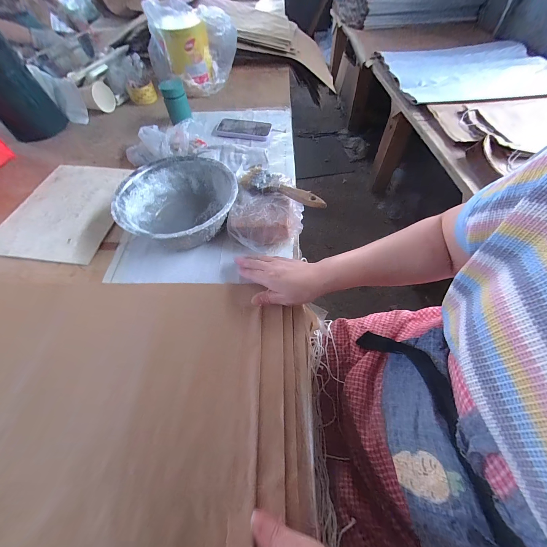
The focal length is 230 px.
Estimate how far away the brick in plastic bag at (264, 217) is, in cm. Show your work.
Opposite edges: (226, 220), (301, 220)
True size parallel to the image plane: about 14.2 cm
Size in pixels = 301 - 226 = 75 px
Depth = focal length * true size / size in pixels = 230 * 14.2 / 75 = 43.5 cm
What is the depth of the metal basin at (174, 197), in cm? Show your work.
Opposite edges: (111, 202), (234, 202)
True size parallel to the image plane: about 24.2 cm
Size in pixels = 234 - 111 = 123 px
Depth = focal length * true size / size in pixels = 230 * 24.2 / 123 = 45.3 cm
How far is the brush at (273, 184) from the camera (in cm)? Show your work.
Opposite edges: (244, 172), (324, 208)
True size parallel to the image plane: about 16.1 cm
Size in pixels = sqrt((324 - 244)^2 + (208 - 172)^2) = 88 px
Depth = focal length * true size / size in pixels = 230 * 16.1 / 88 = 42.1 cm
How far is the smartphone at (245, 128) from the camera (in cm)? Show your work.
Opposite edges: (215, 127), (269, 132)
True size parallel to the image plane: about 15.5 cm
Size in pixels = sqrt((269 - 215)^2 + (132 - 127)^2) = 54 px
Depth = focal length * true size / size in pixels = 230 * 15.5 / 54 = 66.0 cm
